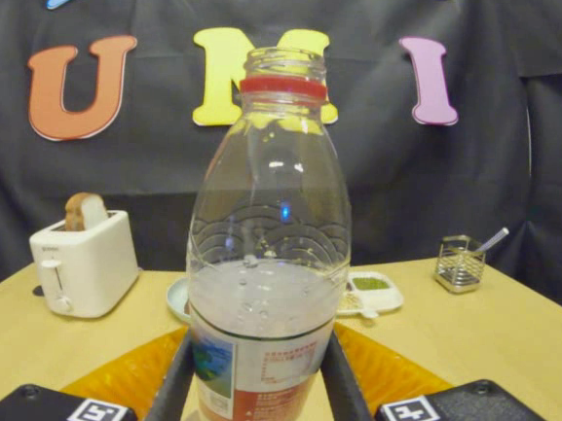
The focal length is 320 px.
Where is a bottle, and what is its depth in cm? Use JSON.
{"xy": [269, 228], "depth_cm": 9.6}
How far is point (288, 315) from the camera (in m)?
0.098
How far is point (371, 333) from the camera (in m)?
0.399
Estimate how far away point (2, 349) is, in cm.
31.8
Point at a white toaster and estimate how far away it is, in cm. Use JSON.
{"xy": [87, 259], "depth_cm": 42.8}
